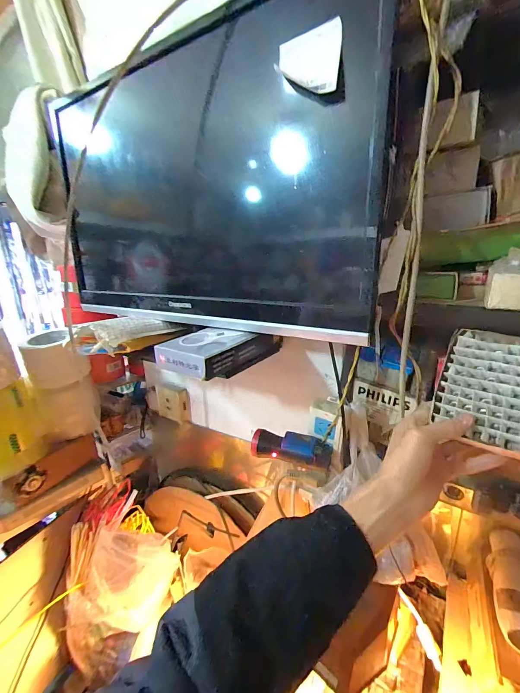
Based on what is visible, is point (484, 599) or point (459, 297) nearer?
point (459, 297)

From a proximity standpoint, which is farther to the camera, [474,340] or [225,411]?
[225,411]

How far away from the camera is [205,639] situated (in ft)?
0.931

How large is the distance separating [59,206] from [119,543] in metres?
0.748

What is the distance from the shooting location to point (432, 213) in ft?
1.487

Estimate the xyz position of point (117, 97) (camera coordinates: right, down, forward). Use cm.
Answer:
(-22.6, -39.5, 49.1)

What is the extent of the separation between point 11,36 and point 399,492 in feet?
7.576

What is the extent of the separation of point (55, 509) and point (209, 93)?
0.902 meters

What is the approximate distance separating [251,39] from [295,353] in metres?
0.505

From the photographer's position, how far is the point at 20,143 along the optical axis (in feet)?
2.632

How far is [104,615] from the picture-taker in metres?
0.639

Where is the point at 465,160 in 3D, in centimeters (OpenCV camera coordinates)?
(27.7, -25.0, 41.8)

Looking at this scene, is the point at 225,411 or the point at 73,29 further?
the point at 73,29

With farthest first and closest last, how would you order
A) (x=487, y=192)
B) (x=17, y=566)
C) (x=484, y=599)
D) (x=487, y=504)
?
(x=17, y=566)
(x=484, y=599)
(x=487, y=504)
(x=487, y=192)

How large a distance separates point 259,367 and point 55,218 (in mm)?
566

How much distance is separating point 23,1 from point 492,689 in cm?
187.1

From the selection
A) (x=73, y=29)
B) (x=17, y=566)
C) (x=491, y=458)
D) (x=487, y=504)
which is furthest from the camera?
(x=73, y=29)

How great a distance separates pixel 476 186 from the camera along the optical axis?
0.423 meters

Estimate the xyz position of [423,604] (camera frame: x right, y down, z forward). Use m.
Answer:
(0.393, 0.620, 0.746)

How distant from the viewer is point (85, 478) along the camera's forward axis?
0.734m

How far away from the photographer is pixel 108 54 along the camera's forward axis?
586 millimetres

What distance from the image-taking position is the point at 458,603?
0.659m

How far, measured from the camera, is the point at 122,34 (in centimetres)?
58.1
